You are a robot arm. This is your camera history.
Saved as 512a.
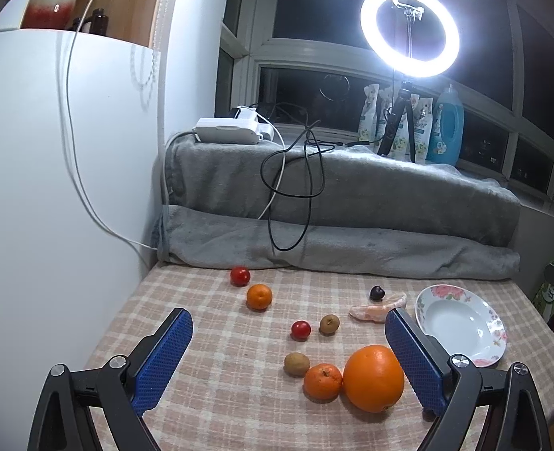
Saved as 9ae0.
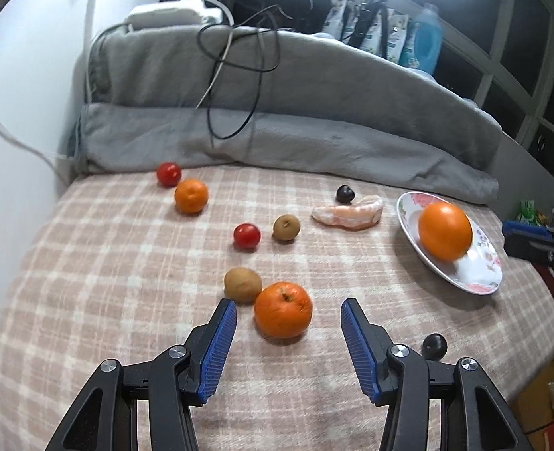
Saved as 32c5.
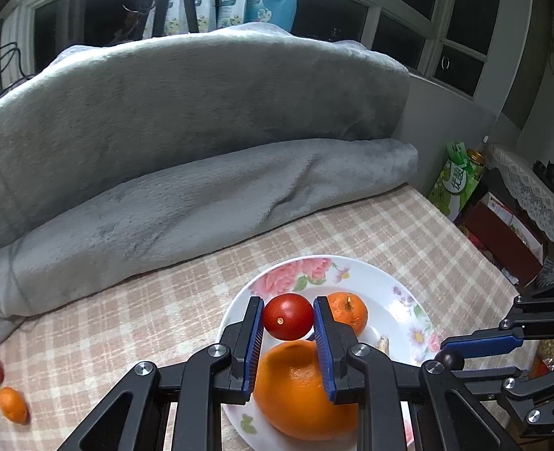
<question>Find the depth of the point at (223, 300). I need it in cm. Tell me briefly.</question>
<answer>The depth is 20.8 centimetres.</answer>
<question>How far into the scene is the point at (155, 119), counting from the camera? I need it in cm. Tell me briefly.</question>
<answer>It's about 18.2 centimetres away.</answer>
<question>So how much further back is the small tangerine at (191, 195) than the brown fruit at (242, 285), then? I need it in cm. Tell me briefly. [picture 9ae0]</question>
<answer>6.3 centimetres, approximately.</answer>
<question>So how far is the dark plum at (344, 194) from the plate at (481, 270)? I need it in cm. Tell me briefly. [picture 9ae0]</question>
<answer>They're about 21.4 centimetres apart.</answer>
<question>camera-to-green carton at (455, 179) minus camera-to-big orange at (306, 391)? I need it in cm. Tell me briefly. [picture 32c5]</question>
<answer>44.9 centimetres, approximately.</answer>
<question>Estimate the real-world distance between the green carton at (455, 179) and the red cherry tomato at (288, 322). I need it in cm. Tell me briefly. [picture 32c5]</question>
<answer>About 69.3 centimetres.</answer>
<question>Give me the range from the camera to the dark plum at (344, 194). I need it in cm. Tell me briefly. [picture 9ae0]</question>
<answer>About 30.4 centimetres from the camera.</answer>
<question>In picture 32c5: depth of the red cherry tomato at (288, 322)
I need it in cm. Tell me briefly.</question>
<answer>It's 10.4 centimetres away.</answer>
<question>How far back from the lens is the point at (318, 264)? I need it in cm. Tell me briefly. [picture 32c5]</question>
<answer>Roughly 20.8 centimetres.</answer>
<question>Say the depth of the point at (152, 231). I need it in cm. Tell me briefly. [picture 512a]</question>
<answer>It's 39.9 centimetres away.</answer>
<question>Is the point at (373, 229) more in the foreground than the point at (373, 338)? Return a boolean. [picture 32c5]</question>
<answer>False</answer>
